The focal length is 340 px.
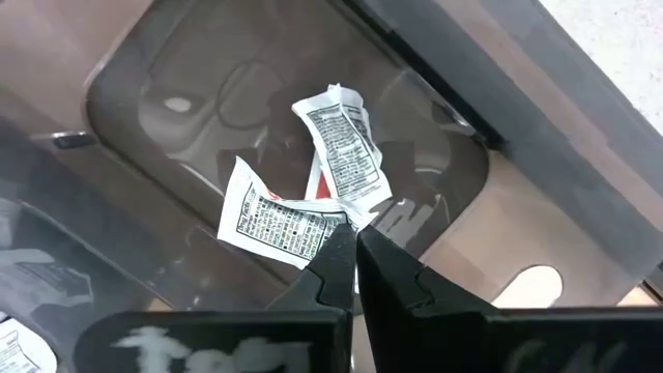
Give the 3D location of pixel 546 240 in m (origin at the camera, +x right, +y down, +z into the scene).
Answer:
(0.116, 0.030, 0.180)

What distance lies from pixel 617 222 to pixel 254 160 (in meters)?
0.18

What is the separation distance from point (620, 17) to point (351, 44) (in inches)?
5.14

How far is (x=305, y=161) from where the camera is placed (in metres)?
0.17

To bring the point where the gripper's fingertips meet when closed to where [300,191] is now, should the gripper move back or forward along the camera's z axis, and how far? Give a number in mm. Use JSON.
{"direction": "forward", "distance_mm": 58}

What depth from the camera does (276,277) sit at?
17.4cm

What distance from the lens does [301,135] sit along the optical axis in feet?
0.53

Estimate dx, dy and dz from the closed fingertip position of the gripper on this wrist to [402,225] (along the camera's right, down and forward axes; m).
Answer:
(0.027, 0.002, 0.065)

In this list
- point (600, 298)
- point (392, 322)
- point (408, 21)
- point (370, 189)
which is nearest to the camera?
point (392, 322)

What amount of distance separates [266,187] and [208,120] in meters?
0.04

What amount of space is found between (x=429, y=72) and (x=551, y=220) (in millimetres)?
103

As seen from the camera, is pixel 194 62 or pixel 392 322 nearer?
pixel 392 322

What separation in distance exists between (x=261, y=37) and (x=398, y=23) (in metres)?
0.06

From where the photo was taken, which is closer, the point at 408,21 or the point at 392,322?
the point at 392,322

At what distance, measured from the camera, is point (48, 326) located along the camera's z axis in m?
0.16

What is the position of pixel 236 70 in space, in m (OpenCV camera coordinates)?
(-0.043, -0.053, 0.156)

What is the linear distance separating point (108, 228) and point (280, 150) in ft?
0.31

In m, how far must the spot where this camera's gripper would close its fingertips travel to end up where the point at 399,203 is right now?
0.07

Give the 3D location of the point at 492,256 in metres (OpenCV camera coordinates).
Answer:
(0.086, 0.038, 0.179)

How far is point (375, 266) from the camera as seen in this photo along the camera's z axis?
0.08 meters

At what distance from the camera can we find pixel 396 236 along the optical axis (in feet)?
0.57

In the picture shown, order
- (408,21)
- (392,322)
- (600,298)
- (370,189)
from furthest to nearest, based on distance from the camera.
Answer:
(600,298) → (370,189) → (408,21) → (392,322)

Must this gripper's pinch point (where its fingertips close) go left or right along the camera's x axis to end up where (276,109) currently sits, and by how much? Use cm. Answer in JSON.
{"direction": "left", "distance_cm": 3.6}

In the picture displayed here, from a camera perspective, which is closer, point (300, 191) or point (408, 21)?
point (408, 21)

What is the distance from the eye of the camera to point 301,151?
0.16 m

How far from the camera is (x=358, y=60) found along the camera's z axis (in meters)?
0.16

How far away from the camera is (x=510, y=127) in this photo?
14.9 centimetres
